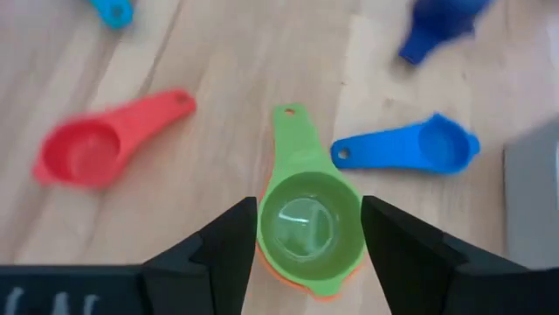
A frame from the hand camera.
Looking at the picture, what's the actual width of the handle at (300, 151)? Approximately 3 centimeters
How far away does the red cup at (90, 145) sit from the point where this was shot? Approximately 24 centimeters
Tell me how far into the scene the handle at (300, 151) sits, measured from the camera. Approximately 21 centimeters
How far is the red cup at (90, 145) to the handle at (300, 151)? Approximately 18 centimeters
